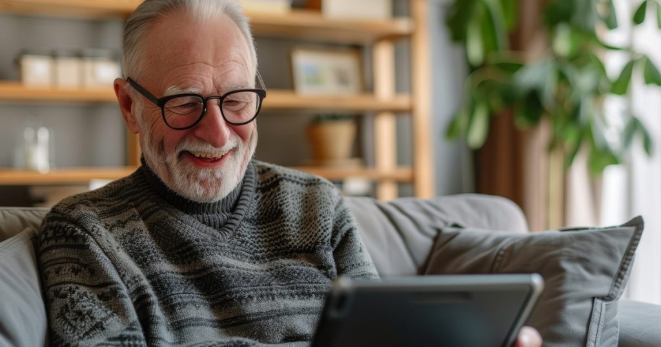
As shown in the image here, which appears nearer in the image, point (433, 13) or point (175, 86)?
point (175, 86)

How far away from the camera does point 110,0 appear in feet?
9.40

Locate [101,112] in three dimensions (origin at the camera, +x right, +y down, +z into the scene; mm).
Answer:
(-1012, -269, 3217)

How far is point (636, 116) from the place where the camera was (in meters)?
2.84

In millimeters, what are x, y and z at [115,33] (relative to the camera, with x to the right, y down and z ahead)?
(-951, -617, 3221)

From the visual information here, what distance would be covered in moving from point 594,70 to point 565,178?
2.37 ft

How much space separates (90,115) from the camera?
3.21 meters

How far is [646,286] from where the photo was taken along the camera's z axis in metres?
3.03

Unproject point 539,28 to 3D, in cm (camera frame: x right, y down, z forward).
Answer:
(100, -69, 348)

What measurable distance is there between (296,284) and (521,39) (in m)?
2.56

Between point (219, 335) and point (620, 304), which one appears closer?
point (219, 335)

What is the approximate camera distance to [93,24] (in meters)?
3.20

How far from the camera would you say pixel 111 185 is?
1415mm

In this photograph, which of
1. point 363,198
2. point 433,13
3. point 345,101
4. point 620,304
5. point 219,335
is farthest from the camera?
point 433,13

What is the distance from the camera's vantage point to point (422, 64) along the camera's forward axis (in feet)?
11.3

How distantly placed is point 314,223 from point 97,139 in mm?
2030

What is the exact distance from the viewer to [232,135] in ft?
4.61

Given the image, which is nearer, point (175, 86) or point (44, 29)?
point (175, 86)

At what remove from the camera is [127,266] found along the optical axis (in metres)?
1.25

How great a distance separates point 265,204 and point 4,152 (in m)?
1.98

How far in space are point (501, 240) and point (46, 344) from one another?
0.98 meters

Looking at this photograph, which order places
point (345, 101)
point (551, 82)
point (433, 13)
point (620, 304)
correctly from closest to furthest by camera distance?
point (620, 304)
point (551, 82)
point (345, 101)
point (433, 13)

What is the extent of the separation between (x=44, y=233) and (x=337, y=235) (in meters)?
0.55
